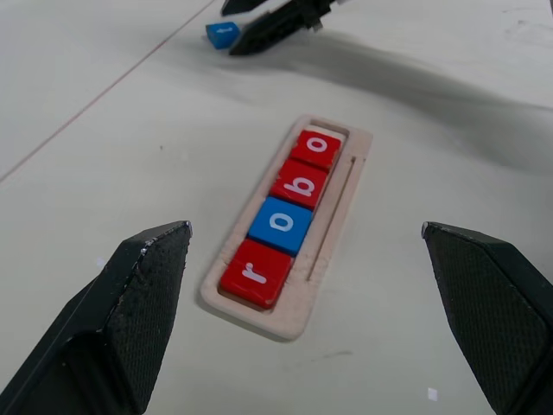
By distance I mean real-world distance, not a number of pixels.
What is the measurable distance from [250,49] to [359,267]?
22.5 centimetres

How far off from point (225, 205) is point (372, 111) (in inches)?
5.87

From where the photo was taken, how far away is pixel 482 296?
0.075 meters

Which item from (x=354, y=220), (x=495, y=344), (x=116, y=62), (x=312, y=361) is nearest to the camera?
(x=495, y=344)

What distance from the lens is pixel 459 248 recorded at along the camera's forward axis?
83mm

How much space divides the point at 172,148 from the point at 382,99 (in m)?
0.178

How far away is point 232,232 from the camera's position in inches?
7.99

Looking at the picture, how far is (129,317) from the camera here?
0.064 metres

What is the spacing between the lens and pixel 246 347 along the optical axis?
0.166 meters

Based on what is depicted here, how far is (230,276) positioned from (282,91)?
175mm

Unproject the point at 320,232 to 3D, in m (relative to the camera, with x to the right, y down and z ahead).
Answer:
(0.026, 0.014, 0.205)

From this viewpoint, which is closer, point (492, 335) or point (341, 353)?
point (492, 335)

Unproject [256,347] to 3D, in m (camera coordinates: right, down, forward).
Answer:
(-0.010, 0.068, 0.166)

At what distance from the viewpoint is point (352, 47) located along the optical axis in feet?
1.089

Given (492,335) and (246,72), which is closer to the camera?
(492,335)

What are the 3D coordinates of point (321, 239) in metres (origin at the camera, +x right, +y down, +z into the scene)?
(0.027, 0.018, 0.203)

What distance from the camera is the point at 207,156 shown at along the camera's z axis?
243mm

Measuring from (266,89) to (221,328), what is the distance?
0.201 m

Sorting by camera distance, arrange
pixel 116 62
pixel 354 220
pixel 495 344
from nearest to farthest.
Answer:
pixel 495 344 → pixel 354 220 → pixel 116 62

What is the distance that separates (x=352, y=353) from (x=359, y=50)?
0.925 feet

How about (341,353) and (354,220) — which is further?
(354,220)

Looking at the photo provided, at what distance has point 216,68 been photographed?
0.976ft

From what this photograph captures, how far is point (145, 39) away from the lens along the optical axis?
30.6cm
